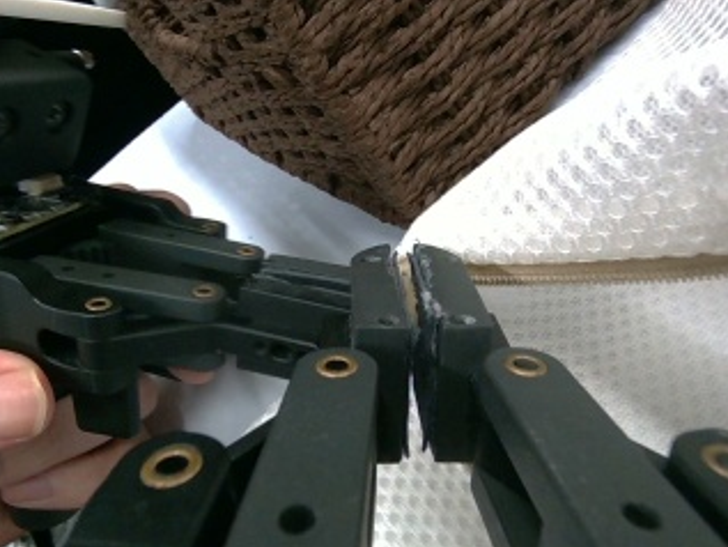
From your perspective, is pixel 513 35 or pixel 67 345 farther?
pixel 513 35

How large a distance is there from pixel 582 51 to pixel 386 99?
79 mm

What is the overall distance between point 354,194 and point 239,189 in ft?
0.317

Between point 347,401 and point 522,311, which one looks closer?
point 347,401

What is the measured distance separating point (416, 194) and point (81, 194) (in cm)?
10.3

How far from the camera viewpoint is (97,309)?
106 millimetres

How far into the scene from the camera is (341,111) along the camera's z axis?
0.466 feet

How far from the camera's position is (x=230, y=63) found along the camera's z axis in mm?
183

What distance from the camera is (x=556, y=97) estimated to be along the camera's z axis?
17.9cm

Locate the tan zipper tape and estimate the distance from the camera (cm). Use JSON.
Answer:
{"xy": [669, 270], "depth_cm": 10.2}

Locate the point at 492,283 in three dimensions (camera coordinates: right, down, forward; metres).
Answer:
(0.028, 0.002, 0.106)

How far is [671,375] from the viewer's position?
11.0 centimetres

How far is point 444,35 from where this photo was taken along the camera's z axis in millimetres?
147

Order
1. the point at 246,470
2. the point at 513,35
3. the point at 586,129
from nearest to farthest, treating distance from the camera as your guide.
the point at 246,470 → the point at 586,129 → the point at 513,35

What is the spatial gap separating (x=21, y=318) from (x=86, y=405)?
0.104 ft

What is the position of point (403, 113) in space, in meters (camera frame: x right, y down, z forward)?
(0.012, -0.049, 0.152)

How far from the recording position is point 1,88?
11.3 cm

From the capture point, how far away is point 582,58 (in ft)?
0.579
